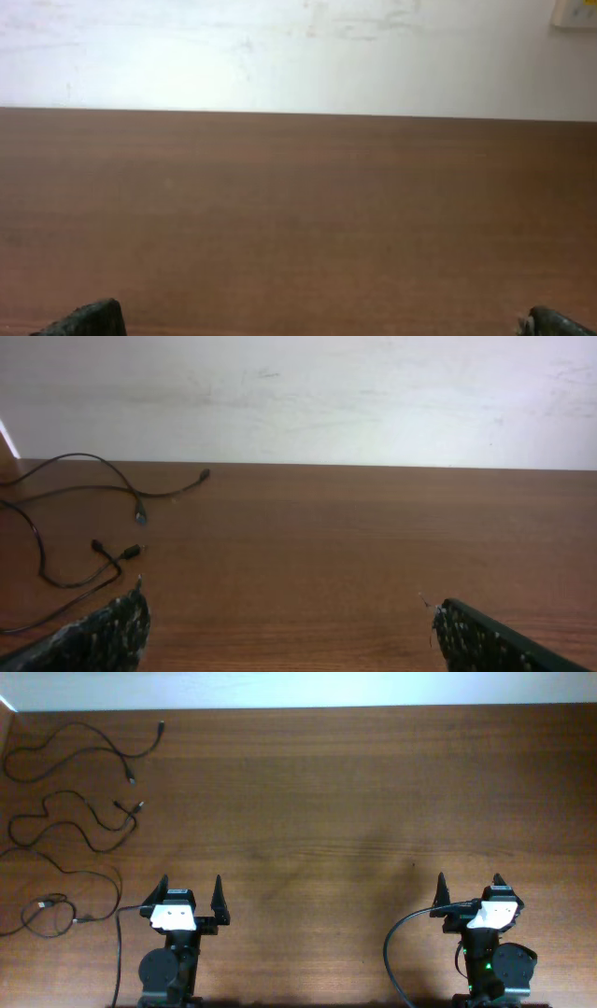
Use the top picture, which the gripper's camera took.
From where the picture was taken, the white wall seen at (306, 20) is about 0.565 metres away.
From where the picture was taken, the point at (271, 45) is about 0.584 metres away.
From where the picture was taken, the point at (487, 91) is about 0.602 metres away.
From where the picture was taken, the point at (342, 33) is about 0.571 metres away.
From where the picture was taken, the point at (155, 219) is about 0.406 metres away.
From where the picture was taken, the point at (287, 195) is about 0.442 metres away.
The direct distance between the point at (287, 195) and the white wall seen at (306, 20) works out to 0.261 metres.
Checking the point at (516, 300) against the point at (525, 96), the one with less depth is the point at (516, 300).
